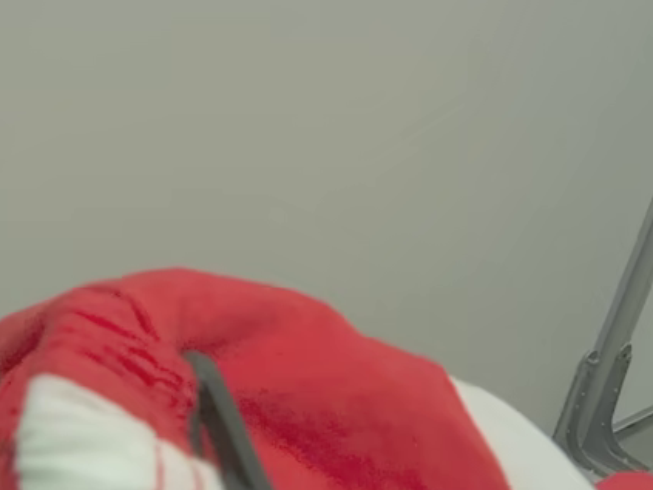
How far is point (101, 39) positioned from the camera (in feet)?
1.746

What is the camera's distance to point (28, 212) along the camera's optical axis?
1.761 feet

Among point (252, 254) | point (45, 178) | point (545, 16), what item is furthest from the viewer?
point (545, 16)

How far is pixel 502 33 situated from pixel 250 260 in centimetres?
34.5

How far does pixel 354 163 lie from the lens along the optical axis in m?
0.746

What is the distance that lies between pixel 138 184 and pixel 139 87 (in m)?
0.075

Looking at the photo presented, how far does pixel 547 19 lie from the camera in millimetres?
856

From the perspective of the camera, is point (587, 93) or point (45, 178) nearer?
point (45, 178)

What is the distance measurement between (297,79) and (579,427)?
76.4 centimetres

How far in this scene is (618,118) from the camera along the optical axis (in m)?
1.016

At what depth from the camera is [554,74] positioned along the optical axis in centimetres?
90.0

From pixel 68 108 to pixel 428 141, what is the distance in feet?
1.281

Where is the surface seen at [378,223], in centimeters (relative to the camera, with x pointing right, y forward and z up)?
(5.0, 79.7, 2.0)

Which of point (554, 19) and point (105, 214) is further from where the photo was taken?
point (554, 19)

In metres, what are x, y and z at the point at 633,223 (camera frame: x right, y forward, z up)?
(0.413, 1.149, 0.025)

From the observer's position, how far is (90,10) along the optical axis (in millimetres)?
521

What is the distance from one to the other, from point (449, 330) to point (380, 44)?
1.265 feet

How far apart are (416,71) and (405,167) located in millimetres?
93

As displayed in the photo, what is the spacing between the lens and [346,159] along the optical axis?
73.6 centimetres

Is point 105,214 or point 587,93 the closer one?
point 105,214

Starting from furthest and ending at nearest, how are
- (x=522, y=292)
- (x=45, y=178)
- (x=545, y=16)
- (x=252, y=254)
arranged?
(x=522, y=292), (x=545, y=16), (x=252, y=254), (x=45, y=178)

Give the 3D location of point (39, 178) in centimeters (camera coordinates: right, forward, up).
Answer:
(-20.8, 53.4, 5.0)

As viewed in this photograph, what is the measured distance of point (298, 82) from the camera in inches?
26.29
